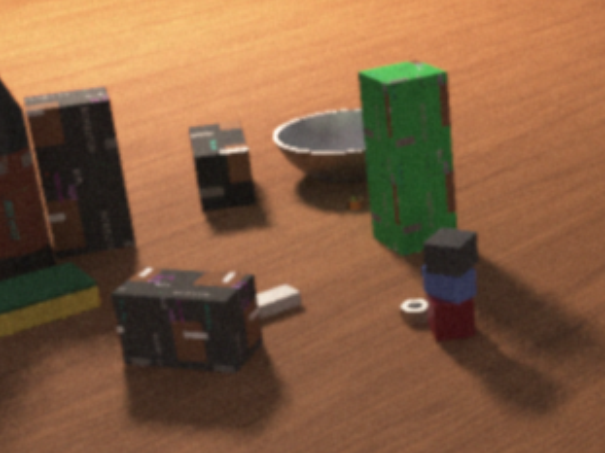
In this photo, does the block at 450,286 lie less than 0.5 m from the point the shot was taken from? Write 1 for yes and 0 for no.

0

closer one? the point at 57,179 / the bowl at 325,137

The point at 57,179.

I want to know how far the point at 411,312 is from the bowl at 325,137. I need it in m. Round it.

0.6 m.

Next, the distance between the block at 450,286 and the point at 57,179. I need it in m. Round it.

0.5 m.

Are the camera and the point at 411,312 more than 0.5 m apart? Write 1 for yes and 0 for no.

1

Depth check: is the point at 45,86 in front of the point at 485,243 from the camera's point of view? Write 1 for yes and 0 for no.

0

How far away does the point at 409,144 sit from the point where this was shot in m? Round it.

1.4 m.

